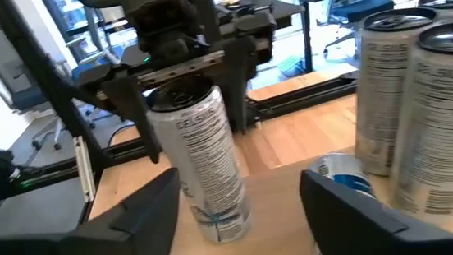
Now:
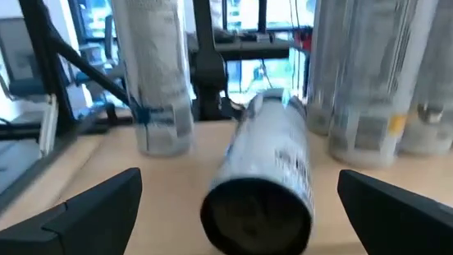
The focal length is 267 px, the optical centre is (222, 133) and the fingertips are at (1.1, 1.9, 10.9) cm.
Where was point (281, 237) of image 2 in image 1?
out of view
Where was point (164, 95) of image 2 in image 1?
[228, 198]
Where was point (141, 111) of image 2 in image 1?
[210, 216]
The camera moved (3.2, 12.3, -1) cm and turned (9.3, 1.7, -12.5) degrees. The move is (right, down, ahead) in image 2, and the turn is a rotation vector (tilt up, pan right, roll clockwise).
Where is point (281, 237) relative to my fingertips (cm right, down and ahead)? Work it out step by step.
Match in image 1: out of view, so can't triangulate
Depth ≈ 13.4 cm
Right of the camera = (x - centre x) · depth / focal length = (281 - 222) · 13.4 / 267 = 3.0 cm
Down from the camera = (y - centre y) · depth / focal length = (237 - 133) · 13.4 / 267 = 5.2 cm
From the fingertips = (right, down, depth) - fingertips = (3.0, 5.2, 13.4) - (1.1, 1.9, 10.9) = (1.9, 3.3, 2.5) cm
Is that point where the fingertips would close? no
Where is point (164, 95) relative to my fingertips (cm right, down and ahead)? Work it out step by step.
Match in image 1: (228, 198)
Lens distortion: small
With the camera's turn undone = (228, 198) rotated by (-9.3, -1.7, 12.5) degrees = (200, 245)
Shift in y = 245 - 95 = 150 px
Pixels from centre = 245 - 133 = 112 px
Depth = (focal length · move down - pixels from centre · move ahead) / shift = (267 · 12.3 - 112 · (-1)) / 150 = (3284.1 - (-112)) / 150 = 3396.1 / 150 = 22.6 cm
Right of the camera = (x - centre x) · depth / focal length = (164 - 222) · 22.6 / 267 = -4.9 cm
Down from the camera = (y - centre y) · depth / focal length = (95 - 133) · 22.6 / 267 = -3.2 cm
From the fingertips = (right, down, depth) - fingertips = (-4.9, -3.2, 22.6) - (1.1, 1.9, 10.9) = (-6.0, -5.1, 11.7) cm
Is that point where the fingertips would close? no
